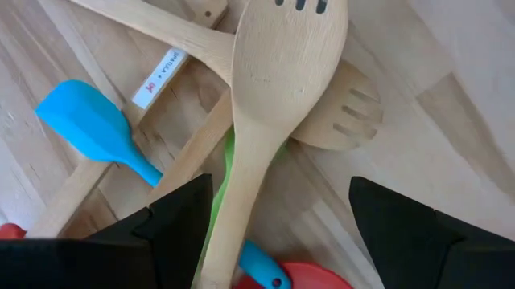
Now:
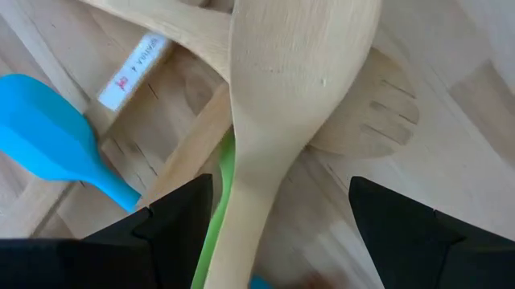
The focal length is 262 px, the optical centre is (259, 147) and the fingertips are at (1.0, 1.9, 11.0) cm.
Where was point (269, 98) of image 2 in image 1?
[261, 102]
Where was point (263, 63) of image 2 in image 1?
[257, 74]
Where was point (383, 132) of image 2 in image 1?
[352, 130]
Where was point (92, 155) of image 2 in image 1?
[127, 142]
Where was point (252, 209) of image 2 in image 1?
[246, 189]
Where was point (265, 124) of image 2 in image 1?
[258, 122]
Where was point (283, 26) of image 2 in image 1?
[273, 47]
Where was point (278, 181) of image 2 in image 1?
[264, 168]
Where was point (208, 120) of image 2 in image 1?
[216, 117]
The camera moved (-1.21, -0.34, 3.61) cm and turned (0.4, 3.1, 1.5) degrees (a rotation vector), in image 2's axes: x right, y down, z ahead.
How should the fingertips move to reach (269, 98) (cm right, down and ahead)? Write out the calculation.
In image 1: (261, 102)
Lens distortion: small
Without the rotation = (261, 102) rotated by (-0.4, -3.1, -1.5) degrees = (246, 104)
Disparity in x = 246 - 269 = -23 px
Pixels from centre = 246 - 259 = -13 px
Depth = (focal length * move right - pixels from centre * move ahead) / disparity = (262 * (-1.21) - (-13) * 3.61) / (-23) = (-317.02 - (-46.93)) / (-23) = -270.09 / (-23) = 11.7 cm
Right of the camera = (x - centre x) * depth / focal length = (269 - 259) * 11.7 / 262 = 0.4 cm
Down from the camera = (y - centre y) * depth / focal length = (98 - 147) * 11.7 / 262 = -2.2 cm
From the fingertips = (right, down, depth) - fingertips = (0.4, -2.2, 11.7) - (1.0, 1.9, 11.0) = (-0.6, -4.1, 0.7) cm
Between the fingers? no
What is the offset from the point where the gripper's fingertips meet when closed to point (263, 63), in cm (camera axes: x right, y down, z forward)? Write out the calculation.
In image 1: (257, 74)
Lens distortion: small
Without the rotation = (257, 74) rotated by (-0.4, -3.1, -1.5) degrees = (241, 76)
Disparity in x = 241 - 263 = -22 px
Pixels from centre = 241 - 259 = -18 px
Depth = (focal length * move right - pixels from centre * move ahead) / disparity = (262 * (-1.21) - (-18) * 3.61) / (-22) = (-317.02 - (-64.98)) / (-22) = -252.04 / (-22) = 11.5 cm
Right of the camera = (x - centre x) * depth / focal length = (263 - 259) * 11.5 / 262 = 0.2 cm
Down from the camera = (y - centre y) * depth / focal length = (63 - 147) * 11.5 / 262 = -3.7 cm
From the fingertips = (right, down, depth) - fingertips = (0.2, -3.7, 11.5) - (1.0, 1.9, 11.0) = (-0.8, -5.6, 0.5) cm
Between the fingers? no
